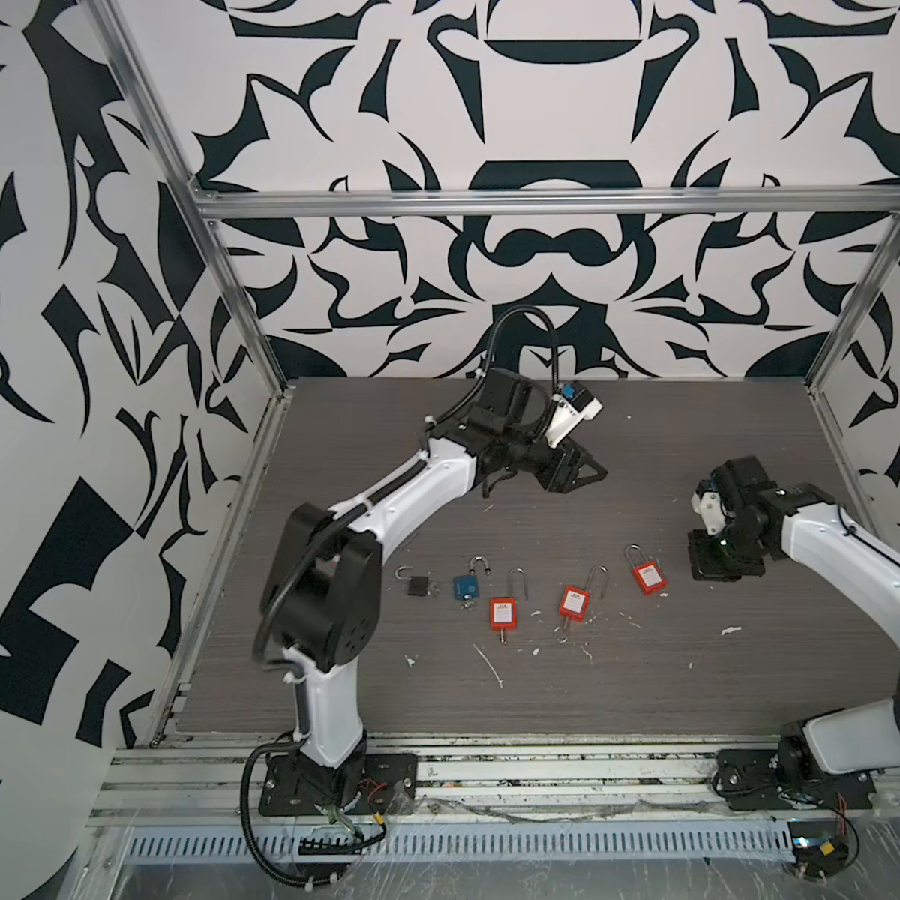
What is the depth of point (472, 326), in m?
1.177
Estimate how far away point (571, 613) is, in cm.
90.3
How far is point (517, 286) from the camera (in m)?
1.115
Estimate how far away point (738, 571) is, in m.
0.789
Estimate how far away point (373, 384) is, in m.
1.277
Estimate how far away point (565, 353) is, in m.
1.235
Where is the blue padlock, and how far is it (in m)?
(469, 586), 0.927 m
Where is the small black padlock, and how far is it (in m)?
(415, 585), 0.940 m
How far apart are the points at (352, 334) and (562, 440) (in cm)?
61.9
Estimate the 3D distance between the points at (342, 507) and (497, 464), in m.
0.227
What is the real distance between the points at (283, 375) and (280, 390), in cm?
3.8
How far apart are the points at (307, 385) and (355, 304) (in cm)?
24.0
